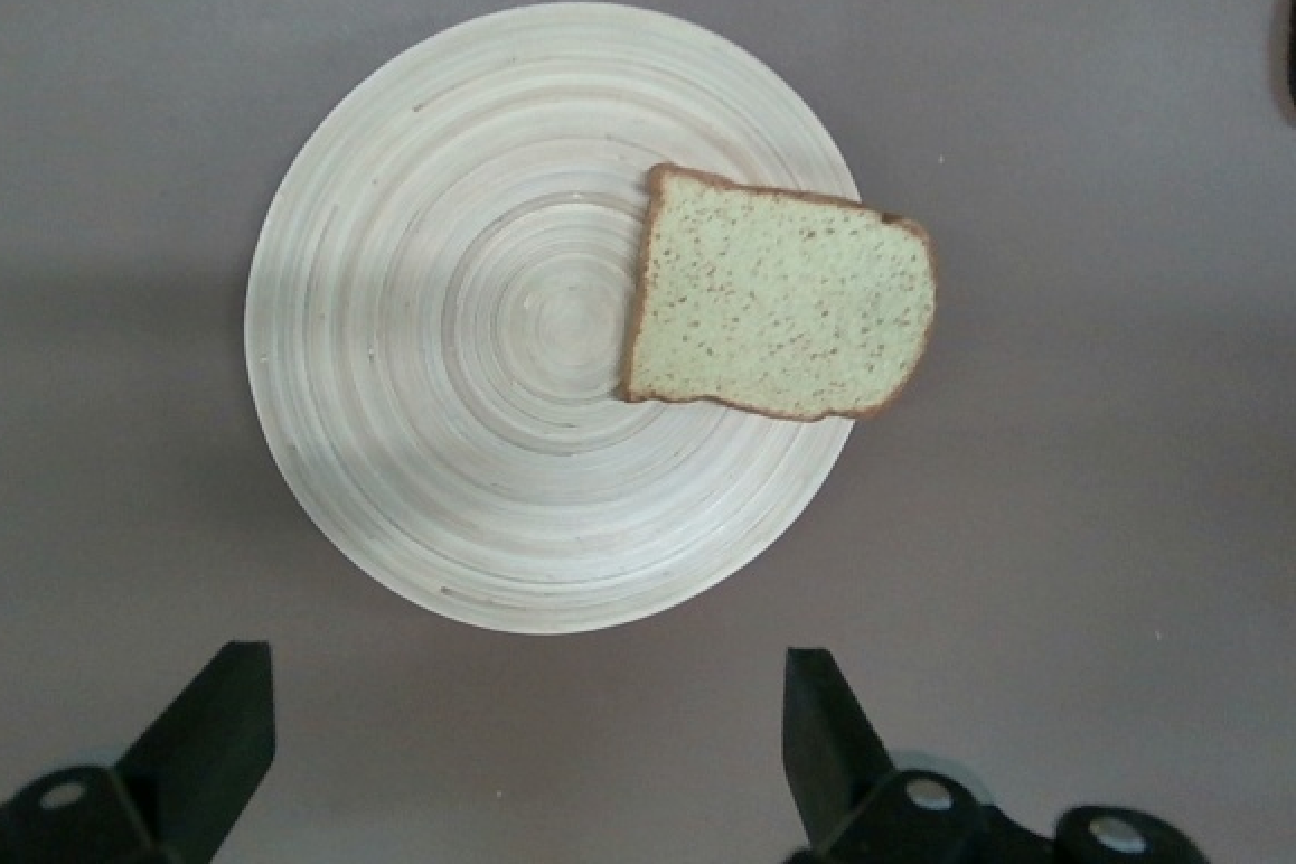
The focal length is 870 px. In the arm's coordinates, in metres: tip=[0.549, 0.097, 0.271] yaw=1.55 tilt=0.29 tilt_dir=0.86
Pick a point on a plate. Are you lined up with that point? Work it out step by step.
Plate: pixel (442, 283)
Spot straight below the gripper: (442, 326)
Gap right in the image: about 0.001 m
Gap up in the image: about 0.020 m
Image right, in the arm's axes = (cos(yaw), sin(yaw)) = (cos(1.55), sin(1.55)) = (0.021, 1.000)
Image up, in the arm's axes = (-sin(yaw), cos(yaw)) = (-1.000, 0.021)
Move = gap right * image right + gap up * image up = 0.001 * (0.021, 1.000) + 0.020 * (-1.000, 0.021) = (-0.020, 0.001) m
Goal = tip + move = (0.549, 0.097) + (-0.020, 0.001) = (0.529, 0.098) m
Length of the move = sqrt((-0.020)^2 + 0.001^2) = 0.02002 m
Lined up (within 0.02 m)? 0.02002 >= 0.02, so no
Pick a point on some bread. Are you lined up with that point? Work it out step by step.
Bread: pixel (786, 305)
Spot straight below the gripper: (442, 326)
Gap right in the image: about 0.160 m
Gap up in the image: about 0.006 m
Image right, in the arm's axes = (cos(yaw), sin(yaw)) = (cos(1.55), sin(1.55)) = (0.021, 1.000)
Image up, in the arm's axes = (-sin(yaw), cos(yaw)) = (-1.000, 0.021)
Move = gap right * image right + gap up * image up = 0.160 * (0.021, 1.000) + 0.006 * (-1.000, 0.021) = (-0.003, 0.160) m
Goal = tip + move = (0.549, 0.097) + (-0.003, 0.160) = (0.546, 0.257) m
Length of the move = sqrt((-0.003)^2 + 0.160^2) = 0.160 m
Lined up (within 0.02 m)? 0.160 >= 0.02, so no
